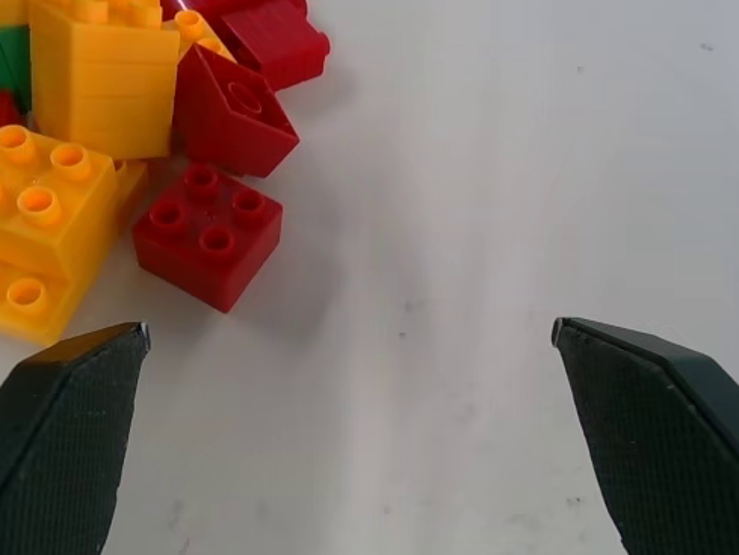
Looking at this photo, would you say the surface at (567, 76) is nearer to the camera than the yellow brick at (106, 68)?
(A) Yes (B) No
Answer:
(B) No
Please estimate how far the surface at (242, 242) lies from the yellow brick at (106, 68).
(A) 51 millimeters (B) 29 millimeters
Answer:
(A) 51 millimeters
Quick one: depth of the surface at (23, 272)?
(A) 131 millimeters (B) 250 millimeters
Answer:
(A) 131 millimeters
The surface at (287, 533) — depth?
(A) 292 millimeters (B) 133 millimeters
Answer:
(B) 133 millimeters
